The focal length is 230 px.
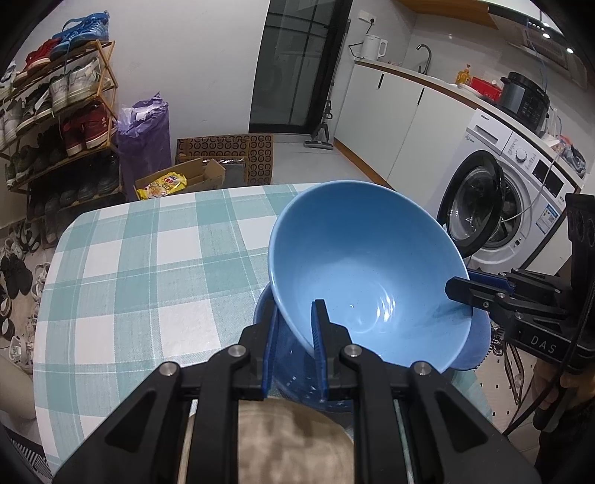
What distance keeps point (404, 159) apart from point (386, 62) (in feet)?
3.220

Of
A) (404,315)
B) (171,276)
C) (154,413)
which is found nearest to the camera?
(154,413)

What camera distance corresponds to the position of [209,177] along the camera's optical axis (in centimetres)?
87.0

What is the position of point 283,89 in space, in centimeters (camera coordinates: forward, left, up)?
(147.9, 9.5, 124.0)

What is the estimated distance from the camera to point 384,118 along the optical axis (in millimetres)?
1329

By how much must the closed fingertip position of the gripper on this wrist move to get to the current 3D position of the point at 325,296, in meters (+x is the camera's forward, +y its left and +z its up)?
(0.075, -0.028, -0.010)

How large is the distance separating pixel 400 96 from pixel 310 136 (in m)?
0.904

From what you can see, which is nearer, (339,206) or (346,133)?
(339,206)

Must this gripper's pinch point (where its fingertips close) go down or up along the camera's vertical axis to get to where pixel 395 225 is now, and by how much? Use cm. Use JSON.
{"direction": "up", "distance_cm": 5.7}

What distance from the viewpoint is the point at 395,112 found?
1.228 m

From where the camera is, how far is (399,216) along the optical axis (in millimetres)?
204

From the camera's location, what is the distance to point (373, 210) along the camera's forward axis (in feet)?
0.684

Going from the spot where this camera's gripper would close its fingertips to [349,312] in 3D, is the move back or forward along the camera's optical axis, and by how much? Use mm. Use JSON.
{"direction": "forward", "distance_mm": 73}

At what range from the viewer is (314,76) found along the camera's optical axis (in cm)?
146.1

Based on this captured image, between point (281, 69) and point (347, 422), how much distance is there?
1.930 metres

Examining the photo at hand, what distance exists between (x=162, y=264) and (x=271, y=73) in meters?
1.681

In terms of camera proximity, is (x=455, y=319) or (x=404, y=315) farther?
(x=404, y=315)

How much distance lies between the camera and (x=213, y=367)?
68 mm

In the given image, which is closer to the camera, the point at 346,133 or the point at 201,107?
the point at 201,107

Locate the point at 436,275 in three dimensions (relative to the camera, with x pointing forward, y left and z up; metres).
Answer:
(0.186, -0.133, -0.026)

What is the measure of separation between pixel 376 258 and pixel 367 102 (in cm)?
170.7

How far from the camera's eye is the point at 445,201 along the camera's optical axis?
3.029 ft

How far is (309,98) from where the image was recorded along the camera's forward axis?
1608 millimetres

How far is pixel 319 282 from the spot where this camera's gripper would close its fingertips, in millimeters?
80

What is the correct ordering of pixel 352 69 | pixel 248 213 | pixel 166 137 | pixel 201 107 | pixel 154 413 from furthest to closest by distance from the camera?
pixel 352 69
pixel 201 107
pixel 166 137
pixel 248 213
pixel 154 413

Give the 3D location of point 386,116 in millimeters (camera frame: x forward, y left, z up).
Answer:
(1308, -628, 910)

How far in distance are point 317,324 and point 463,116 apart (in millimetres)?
1320
